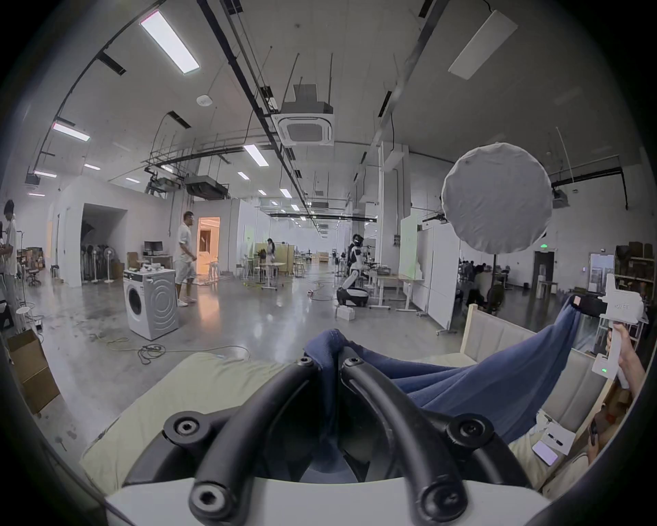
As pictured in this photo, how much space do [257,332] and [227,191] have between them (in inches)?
246.65

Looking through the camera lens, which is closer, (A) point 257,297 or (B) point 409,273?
(B) point 409,273

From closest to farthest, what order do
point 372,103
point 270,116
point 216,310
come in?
1. point 270,116
2. point 216,310
3. point 372,103

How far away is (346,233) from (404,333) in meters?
5.542

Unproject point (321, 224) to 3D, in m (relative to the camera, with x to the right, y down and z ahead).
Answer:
(-0.293, -1.647, 7.965)

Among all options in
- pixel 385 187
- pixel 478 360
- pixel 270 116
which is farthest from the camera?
pixel 385 187

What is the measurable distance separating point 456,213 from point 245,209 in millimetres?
7411

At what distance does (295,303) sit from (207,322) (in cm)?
200.8

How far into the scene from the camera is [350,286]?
4.407 metres

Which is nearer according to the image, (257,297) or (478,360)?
(478,360)

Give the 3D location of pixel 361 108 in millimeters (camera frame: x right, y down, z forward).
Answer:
(902, -4310, 4230)

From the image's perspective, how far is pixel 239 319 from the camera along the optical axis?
9.947ft

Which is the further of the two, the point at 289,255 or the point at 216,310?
the point at 289,255

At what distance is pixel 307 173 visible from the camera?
8.328 metres

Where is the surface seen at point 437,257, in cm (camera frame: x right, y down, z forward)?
(202.5, -12.8, 328.2)

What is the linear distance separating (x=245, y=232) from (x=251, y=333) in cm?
552.0

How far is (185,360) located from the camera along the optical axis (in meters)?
0.940

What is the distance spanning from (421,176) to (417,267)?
4555 millimetres

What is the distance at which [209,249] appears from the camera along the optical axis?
6.580 m

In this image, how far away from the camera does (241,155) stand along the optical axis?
244.05 inches

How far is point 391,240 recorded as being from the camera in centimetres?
608.5

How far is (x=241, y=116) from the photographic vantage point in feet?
14.108

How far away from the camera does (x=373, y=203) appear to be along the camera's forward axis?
755.9cm
